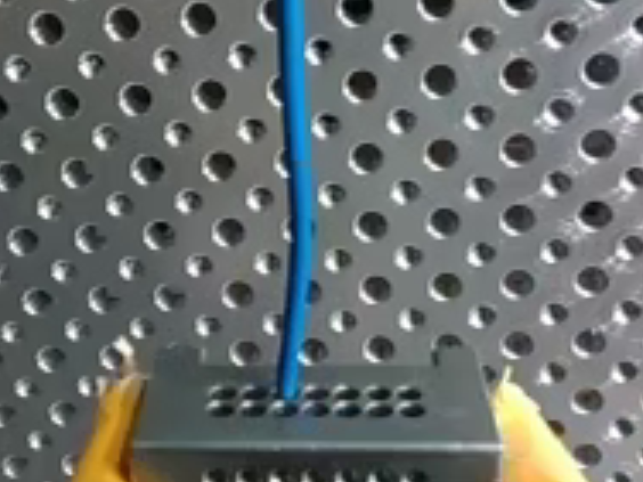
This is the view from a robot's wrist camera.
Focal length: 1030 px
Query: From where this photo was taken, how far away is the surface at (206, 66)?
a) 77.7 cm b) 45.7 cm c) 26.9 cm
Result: c
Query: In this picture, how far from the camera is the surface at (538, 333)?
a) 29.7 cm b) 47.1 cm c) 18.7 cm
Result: a
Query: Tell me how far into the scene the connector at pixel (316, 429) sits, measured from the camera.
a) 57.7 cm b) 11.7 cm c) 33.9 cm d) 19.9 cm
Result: b
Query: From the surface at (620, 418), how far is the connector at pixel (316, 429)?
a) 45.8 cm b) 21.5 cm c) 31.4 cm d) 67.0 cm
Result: b
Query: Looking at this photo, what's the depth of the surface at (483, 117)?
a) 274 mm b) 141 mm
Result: a
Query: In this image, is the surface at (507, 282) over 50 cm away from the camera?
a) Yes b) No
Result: b
